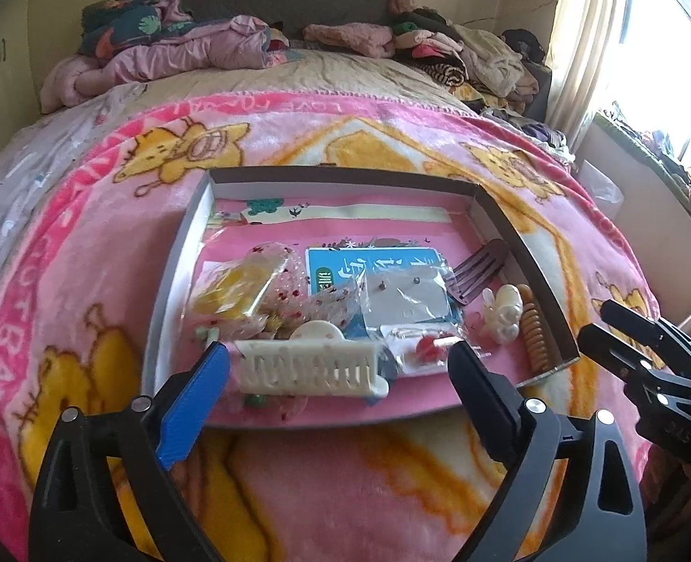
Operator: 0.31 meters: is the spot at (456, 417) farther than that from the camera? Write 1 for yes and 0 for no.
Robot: 0
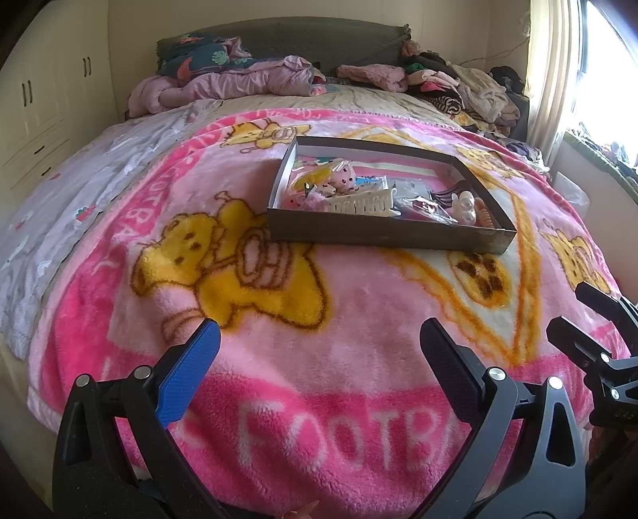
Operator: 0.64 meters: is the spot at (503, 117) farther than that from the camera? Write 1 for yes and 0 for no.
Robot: 1
